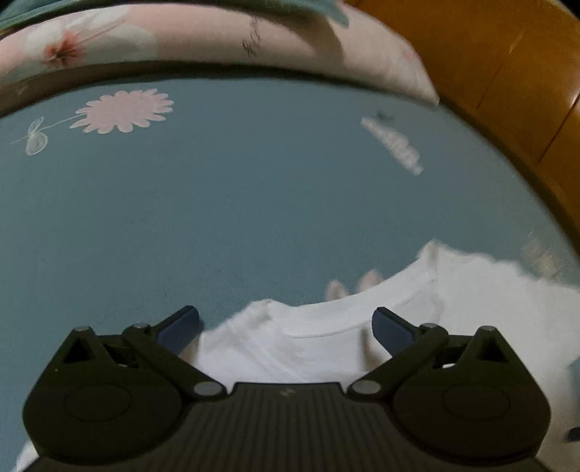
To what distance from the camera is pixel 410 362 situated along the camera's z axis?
72mm

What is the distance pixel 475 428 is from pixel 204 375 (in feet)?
0.231

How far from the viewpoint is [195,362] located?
0.127 m

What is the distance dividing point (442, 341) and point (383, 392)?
0.123 ft

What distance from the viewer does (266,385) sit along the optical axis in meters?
0.063

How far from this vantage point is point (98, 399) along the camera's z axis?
4.8 centimetres

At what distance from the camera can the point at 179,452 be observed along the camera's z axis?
3.9 cm

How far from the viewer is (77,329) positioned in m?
0.076

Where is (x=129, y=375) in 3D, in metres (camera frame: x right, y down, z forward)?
(-0.042, 0.036, 0.060)

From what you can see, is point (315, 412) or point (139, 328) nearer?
point (315, 412)

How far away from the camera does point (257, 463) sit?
0.039m

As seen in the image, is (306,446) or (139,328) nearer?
(306,446)

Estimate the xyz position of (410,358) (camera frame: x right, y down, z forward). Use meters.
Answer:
(0.039, 0.035, 0.074)

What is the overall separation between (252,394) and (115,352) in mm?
57

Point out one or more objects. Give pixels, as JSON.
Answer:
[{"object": "collar", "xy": [362, 316]}]

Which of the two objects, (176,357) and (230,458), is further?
(176,357)

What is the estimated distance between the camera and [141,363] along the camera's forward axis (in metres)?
0.075

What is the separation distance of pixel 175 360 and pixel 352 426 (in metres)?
0.054
